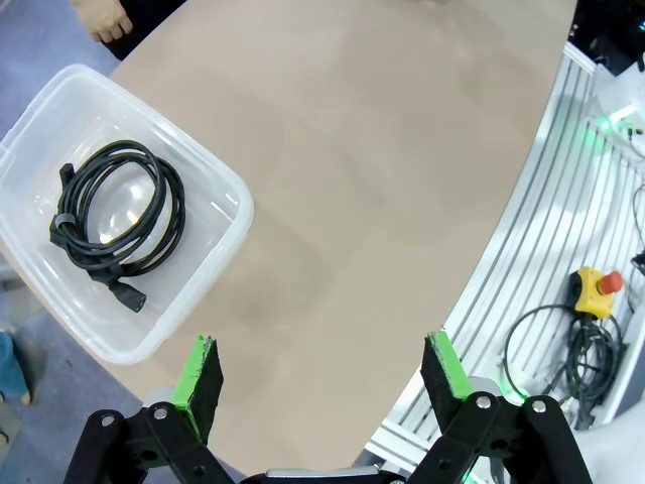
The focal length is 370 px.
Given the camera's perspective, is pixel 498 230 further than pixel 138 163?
Yes

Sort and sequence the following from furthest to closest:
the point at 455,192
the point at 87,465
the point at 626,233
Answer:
the point at 626,233 > the point at 455,192 > the point at 87,465

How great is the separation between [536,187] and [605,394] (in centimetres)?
43.6

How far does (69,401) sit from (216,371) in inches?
60.75

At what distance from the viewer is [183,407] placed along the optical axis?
9.8cm

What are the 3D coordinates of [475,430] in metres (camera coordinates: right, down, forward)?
(0.041, 0.048, 0.084)

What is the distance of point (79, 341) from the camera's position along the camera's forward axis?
389mm

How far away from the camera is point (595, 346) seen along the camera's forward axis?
55.4 cm

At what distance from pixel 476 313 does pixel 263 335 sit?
1.189ft

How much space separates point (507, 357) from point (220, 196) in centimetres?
51.9

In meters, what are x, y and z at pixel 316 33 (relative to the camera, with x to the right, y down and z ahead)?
(-0.007, -0.320, 0.480)

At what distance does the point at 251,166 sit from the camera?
0.435 meters

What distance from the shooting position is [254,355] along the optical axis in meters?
0.393

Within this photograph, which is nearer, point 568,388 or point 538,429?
point 538,429

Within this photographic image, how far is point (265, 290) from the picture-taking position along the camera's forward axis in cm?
40.8

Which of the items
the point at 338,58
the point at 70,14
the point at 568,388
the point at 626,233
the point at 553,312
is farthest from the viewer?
the point at 70,14

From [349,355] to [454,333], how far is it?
0.244 m

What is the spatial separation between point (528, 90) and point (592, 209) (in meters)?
0.315

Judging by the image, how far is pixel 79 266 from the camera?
33.5 centimetres

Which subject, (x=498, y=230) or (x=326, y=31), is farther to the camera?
(x=498, y=230)

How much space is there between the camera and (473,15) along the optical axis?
509 mm

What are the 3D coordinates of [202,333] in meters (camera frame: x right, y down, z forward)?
(-0.136, 0.095, 0.395)

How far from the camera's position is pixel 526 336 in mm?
559
